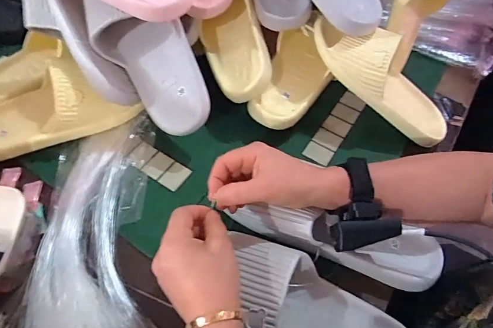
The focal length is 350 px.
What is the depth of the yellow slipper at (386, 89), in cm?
50.5
